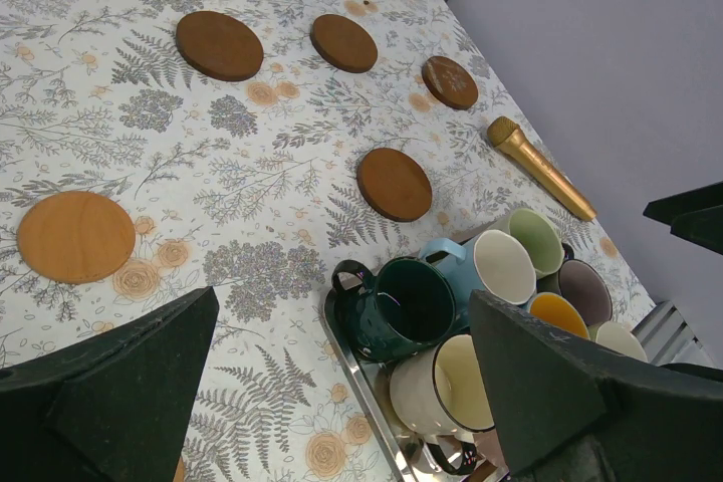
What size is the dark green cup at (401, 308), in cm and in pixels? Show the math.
Actual size ≈ 11.7 cm
Endpoints: (338, 311), (454, 307)
Apparent size = √((454 − 338)² + (311 − 307)²) = 116 px
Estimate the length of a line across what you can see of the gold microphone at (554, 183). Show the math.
Actual size ≈ 23.8 cm
Endpoints: (493, 122), (591, 220)
Apparent size = √((591 − 493)² + (220 − 122)²) = 139 px
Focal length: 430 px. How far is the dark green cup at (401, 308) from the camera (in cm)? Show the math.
Distance = focal length × actual size ÷ apparent size = 430 × 11.7 ÷ 116 = 43.4 cm
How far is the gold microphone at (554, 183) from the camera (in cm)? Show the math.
Distance = focal length × actual size ÷ apparent size = 430 × 23.8 ÷ 139 = 73.6 cm
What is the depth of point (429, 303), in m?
0.45
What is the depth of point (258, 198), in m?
0.48
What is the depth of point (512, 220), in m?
0.53
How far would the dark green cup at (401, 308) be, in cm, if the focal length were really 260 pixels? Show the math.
Distance = focal length × actual size ÷ apparent size = 260 × 11.7 ÷ 116 = 26.2 cm
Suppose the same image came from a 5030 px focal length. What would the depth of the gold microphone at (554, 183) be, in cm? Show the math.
Distance = focal length × actual size ÷ apparent size = 5030 × 23.8 ÷ 139 = 861.3 cm
